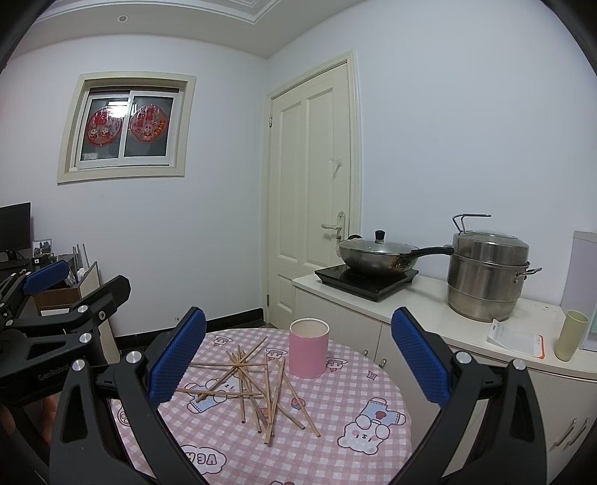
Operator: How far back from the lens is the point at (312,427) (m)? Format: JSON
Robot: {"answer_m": 0.285}
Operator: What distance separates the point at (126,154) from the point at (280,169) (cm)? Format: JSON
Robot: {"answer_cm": 122.2}
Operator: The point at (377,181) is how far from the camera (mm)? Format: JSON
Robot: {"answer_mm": 1088}
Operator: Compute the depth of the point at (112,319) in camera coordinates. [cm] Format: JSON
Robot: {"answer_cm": 123.3}
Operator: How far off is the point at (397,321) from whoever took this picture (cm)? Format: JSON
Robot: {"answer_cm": 10.4}
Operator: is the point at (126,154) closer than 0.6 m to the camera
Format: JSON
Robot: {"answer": false}
